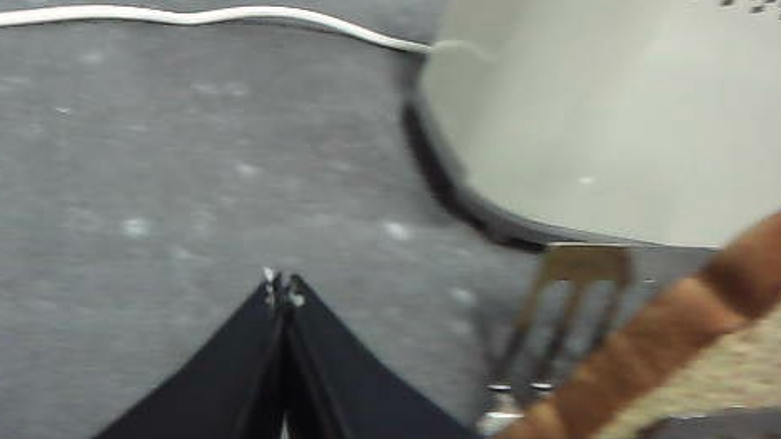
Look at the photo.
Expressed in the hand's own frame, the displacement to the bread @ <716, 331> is 8.8 centimeters right, 1.8 centimeters down and 1.7 centimeters forward.
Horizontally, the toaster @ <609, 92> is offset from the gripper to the right.
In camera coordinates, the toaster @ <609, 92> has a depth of 31.7 centimeters.
